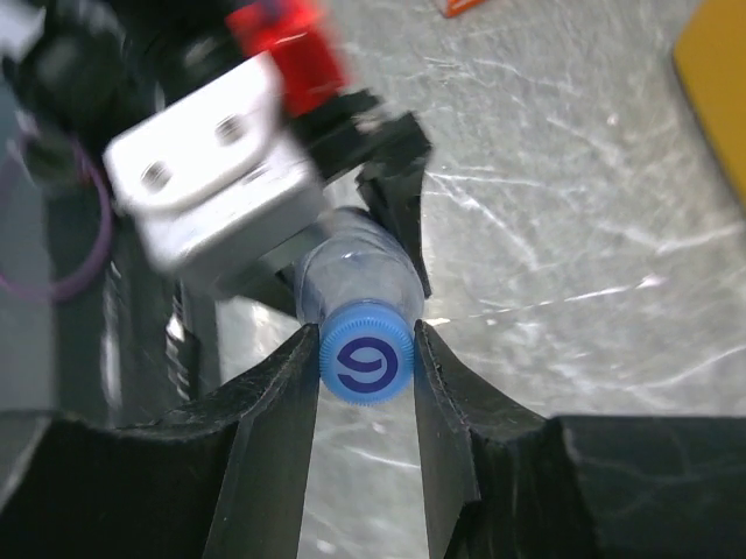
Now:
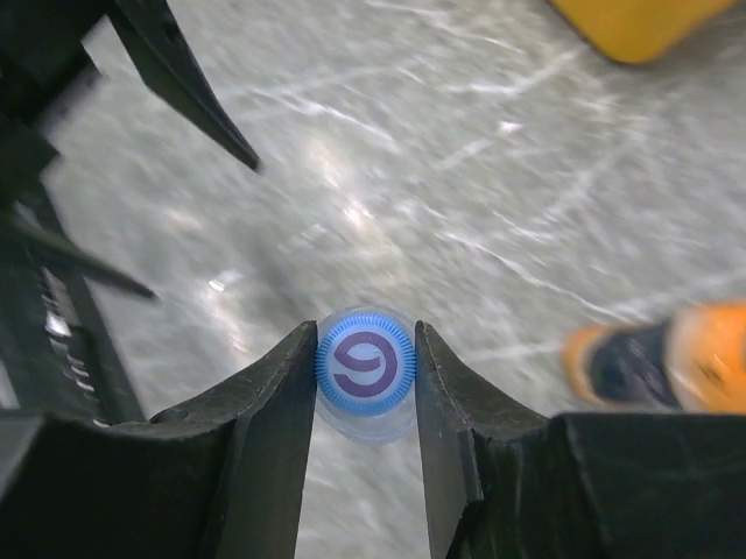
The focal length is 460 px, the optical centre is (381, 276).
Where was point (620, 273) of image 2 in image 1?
hidden
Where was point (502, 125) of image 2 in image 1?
[642, 279]
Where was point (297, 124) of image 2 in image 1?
[450, 212]
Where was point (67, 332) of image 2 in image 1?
[181, 337]
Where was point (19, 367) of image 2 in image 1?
[130, 353]
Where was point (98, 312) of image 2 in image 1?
[214, 326]
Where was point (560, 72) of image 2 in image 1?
[713, 246]
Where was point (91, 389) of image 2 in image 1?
[187, 398]
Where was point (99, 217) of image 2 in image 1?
hidden
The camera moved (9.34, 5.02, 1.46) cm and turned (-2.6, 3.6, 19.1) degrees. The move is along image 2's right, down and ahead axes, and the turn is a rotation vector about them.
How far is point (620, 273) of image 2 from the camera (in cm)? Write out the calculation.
Match in image 1: hidden, so can't triangulate
Estimated depth ~ 41.4 cm
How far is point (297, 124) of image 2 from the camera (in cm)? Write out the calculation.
Match in image 1: (450, 212)
Lens distortion: small
Corrected for the turn = (450, 212) rotated by (2.6, -3.6, -19.1) degrees = (393, 177)
Disparity in x = 393 - 297 = 96 px
Pixels from centre = 393 - 381 = 12 px
Depth = (focal length * move right - pixels from centre * move ahead) / disparity = (460 * 9.34 - 12 * 1.46) / 96 = (4296.4 - 17.52) / 96 = 4278.88 / 96 = 44.6 cm
